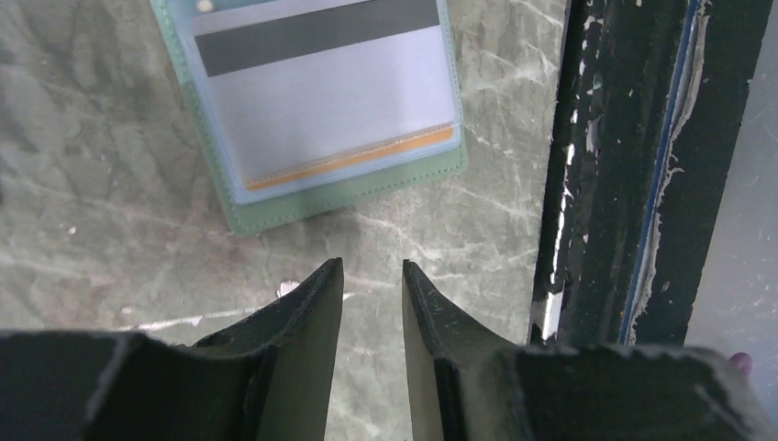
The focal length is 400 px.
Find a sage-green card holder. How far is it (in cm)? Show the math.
Pixel: (322, 132)
Edges: (194, 119), (451, 42)
Apparent size = sqrt((451 - 194)^2 + (119 - 42)^2) = 268 px
Real size ≈ 10.1 cm
Distance from the camera = focal length * real size / apparent size = 400 * 10.1 / 268 = 15.1 cm
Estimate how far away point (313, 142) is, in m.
0.15
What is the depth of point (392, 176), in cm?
17.2
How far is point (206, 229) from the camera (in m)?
0.16
